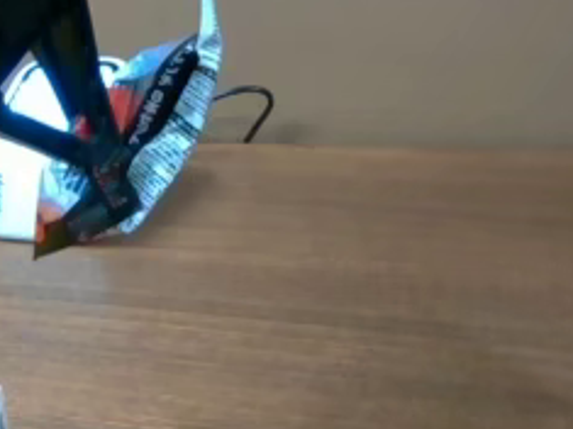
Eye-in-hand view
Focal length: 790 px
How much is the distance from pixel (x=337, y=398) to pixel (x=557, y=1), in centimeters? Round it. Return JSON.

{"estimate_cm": 35}

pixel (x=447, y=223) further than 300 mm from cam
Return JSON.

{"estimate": true}

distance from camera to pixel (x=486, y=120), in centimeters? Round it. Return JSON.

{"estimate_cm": 62}

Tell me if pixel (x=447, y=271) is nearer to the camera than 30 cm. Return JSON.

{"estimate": false}

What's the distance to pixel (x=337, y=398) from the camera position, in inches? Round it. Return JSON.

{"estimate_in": 15}

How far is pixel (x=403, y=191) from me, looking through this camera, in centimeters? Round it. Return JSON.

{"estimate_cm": 56}

